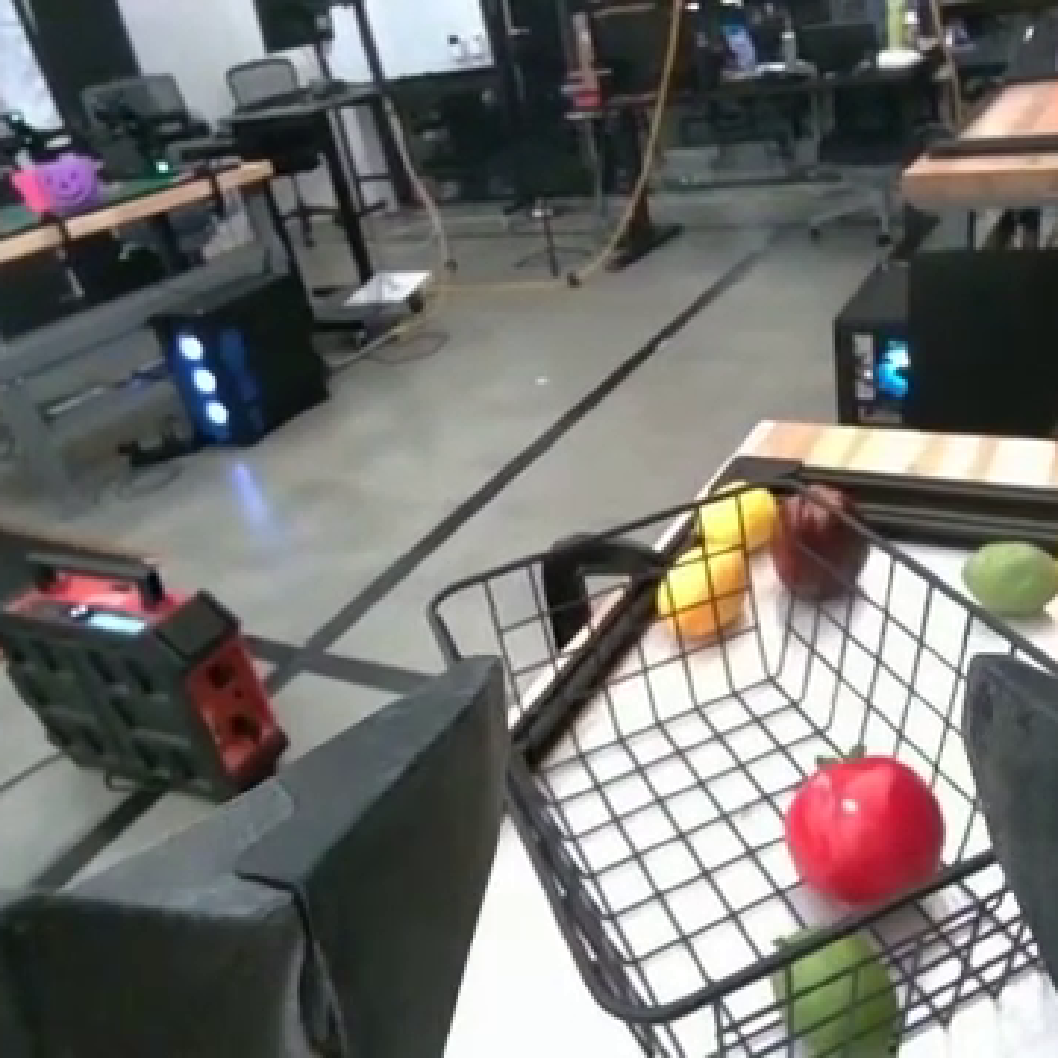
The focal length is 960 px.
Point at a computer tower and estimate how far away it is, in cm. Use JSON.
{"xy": [248, 368], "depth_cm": 337.6}
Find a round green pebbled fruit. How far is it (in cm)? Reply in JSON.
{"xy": [1012, 571], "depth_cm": 59.7}
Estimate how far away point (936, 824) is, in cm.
41.1
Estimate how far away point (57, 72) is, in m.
3.71
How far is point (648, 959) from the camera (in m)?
0.43
